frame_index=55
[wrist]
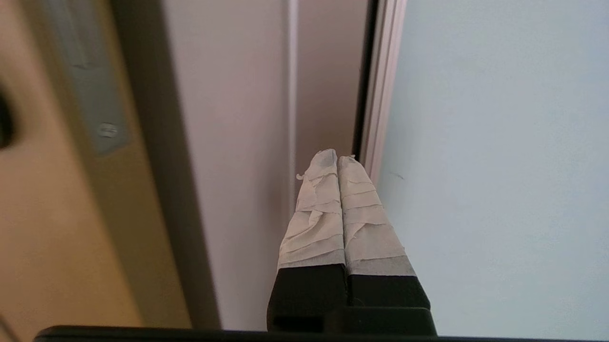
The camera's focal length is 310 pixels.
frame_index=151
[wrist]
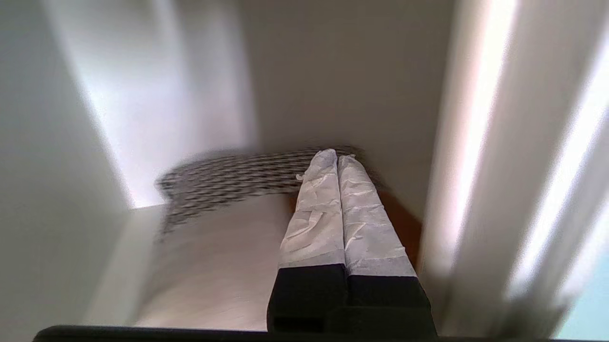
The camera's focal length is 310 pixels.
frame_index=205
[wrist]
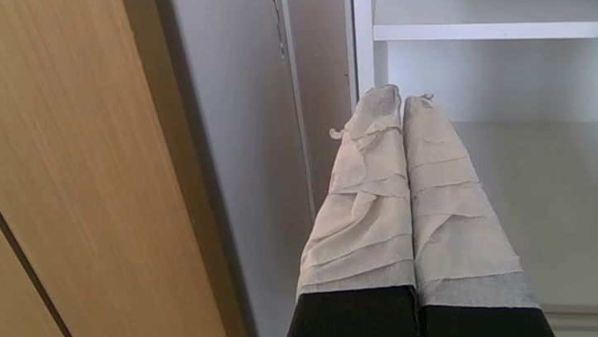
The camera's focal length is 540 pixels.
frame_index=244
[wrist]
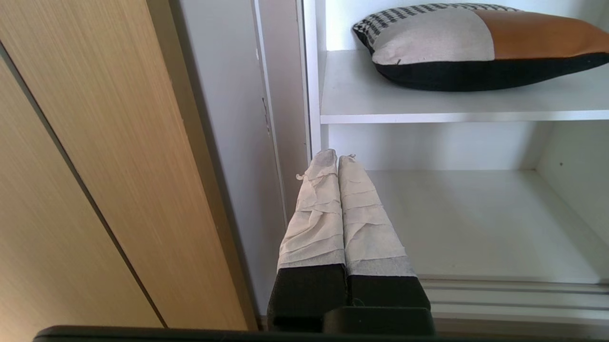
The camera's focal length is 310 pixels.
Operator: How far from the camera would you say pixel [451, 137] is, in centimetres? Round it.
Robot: 89
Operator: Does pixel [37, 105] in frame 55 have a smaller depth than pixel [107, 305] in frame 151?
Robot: Yes.
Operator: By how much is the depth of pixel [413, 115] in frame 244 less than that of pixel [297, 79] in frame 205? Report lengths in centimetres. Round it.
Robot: 7
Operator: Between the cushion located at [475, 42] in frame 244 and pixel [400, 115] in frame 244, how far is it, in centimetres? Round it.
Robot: 15
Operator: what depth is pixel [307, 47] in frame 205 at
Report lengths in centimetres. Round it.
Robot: 53
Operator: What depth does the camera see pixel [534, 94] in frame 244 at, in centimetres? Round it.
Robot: 50
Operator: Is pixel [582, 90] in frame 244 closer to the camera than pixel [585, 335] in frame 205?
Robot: Yes.
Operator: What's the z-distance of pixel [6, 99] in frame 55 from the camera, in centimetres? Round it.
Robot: 12
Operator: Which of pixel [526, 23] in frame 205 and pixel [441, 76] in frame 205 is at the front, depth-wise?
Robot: pixel [526, 23] in frame 205
